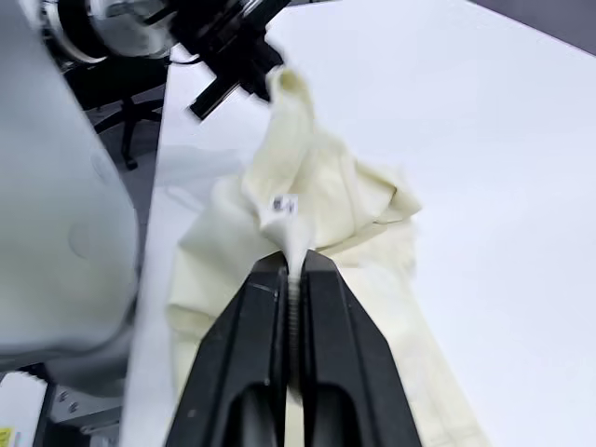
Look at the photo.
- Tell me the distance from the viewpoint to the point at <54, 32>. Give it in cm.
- Somewhere near 24.5 centimeters.
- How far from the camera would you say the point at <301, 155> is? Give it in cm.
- I'd say 11.7 centimeters.
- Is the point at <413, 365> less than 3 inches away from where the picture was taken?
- Nope.
